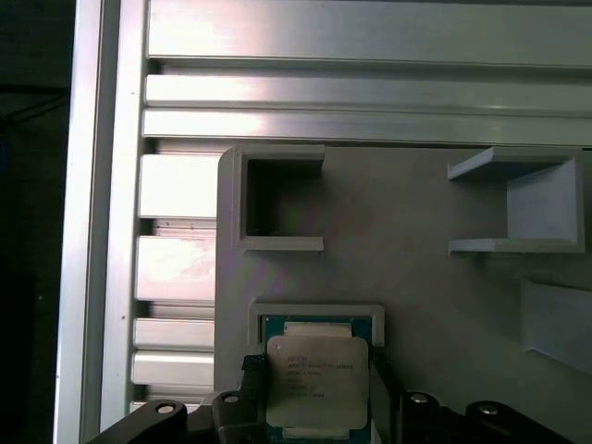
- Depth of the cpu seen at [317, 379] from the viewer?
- 0.150 metres.
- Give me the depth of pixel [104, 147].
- 0.182 metres.
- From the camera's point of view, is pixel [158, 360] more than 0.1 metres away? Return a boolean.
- True
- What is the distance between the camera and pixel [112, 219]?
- 0.179 metres.
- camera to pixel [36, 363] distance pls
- 1.002 metres.
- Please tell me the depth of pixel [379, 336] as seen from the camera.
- 0.160 metres.
